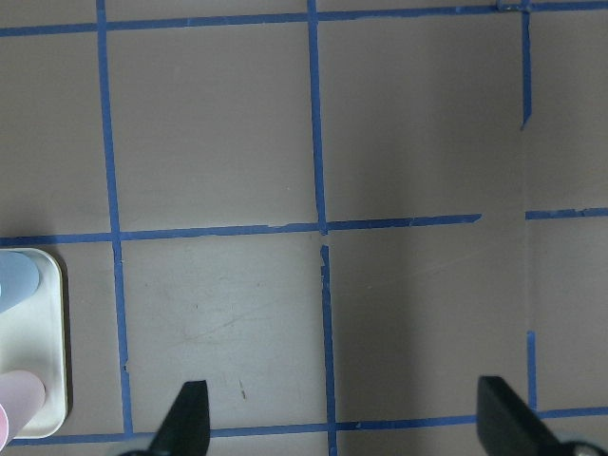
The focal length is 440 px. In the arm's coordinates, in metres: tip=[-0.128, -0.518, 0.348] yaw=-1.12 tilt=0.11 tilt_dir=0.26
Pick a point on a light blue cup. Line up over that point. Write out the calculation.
Light blue cup: at (20, 275)
Spot straight below the gripper: (313, 277)
Offset right in the image ≈ -0.314 m
Offset up in the image ≈ 0.013 m
Image right, in the arm's axes = (cos(yaw), sin(yaw)) = (cos(-1.12), sin(-1.12)) = (0.436, -0.900)
Image up, in the arm's axes = (-sin(yaw), cos(yaw)) = (0.900, 0.436)
Move = offset right * image right + offset up * image up = -0.314 * (0.436, -0.900) + 0.013 * (0.900, 0.436) = (-0.125, 0.288) m
New position = tip + move = (-0.128, -0.518) + (-0.125, 0.288) = (-0.253, -0.230) m
Length of the move = sqrt((-0.125)^2 + 0.288^2) = 0.314 m
Lined up already (within 0.02 m)? 0.314 >= 0.02, so no
